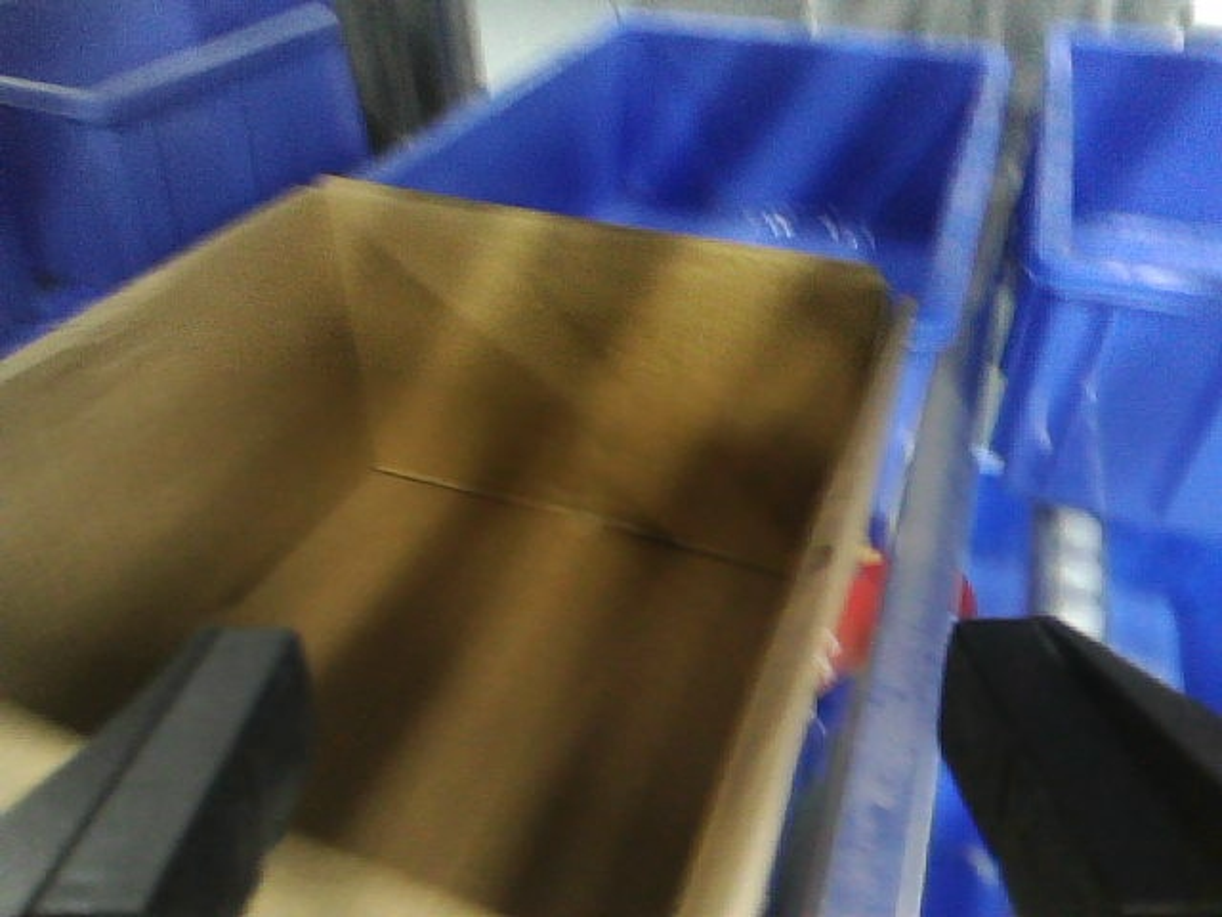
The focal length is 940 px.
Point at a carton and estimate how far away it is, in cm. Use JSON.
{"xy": [537, 633], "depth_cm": 50.5}
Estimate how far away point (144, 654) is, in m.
0.460
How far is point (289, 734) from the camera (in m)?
0.109
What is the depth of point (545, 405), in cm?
53.9
